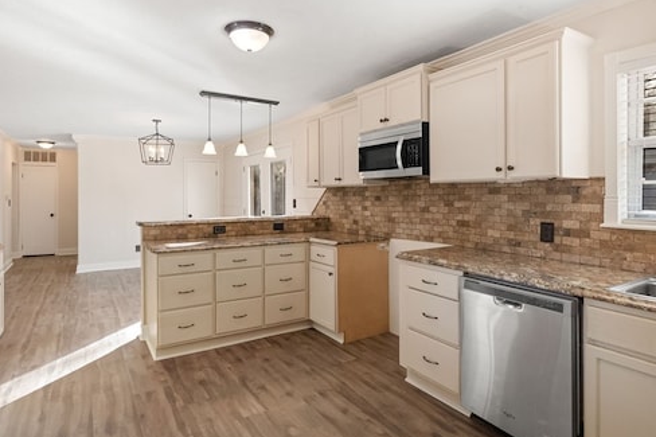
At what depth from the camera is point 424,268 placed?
2.62 m

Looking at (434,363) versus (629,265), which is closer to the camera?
(629,265)

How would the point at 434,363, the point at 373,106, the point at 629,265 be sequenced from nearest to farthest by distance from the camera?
the point at 629,265 < the point at 434,363 < the point at 373,106

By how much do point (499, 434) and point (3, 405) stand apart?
3.00m

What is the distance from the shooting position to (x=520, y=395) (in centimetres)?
209

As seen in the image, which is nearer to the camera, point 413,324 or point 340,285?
point 413,324

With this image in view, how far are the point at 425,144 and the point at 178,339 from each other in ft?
8.23

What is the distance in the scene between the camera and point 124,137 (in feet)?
22.2

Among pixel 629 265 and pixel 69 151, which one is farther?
pixel 69 151

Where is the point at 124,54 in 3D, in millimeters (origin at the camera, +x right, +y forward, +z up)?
(-1541, 2801, 1242)

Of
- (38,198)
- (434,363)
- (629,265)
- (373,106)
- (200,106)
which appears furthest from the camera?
(38,198)

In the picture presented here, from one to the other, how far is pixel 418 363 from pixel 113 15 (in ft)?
9.58

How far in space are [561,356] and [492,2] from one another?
189 centimetres

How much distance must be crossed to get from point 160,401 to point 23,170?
25.1 ft

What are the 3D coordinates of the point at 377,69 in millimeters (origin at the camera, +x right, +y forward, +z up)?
(420, 3315, 1300)

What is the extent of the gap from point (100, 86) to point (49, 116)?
192 cm

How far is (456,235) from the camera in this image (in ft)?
10.2

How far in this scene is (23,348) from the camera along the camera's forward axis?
3302mm

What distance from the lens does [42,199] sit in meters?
7.95

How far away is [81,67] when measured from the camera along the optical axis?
308 centimetres

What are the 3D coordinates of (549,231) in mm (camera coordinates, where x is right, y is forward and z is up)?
(1370, 2491, -75)

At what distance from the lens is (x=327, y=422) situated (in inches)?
92.7

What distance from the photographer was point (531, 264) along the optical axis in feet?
7.75
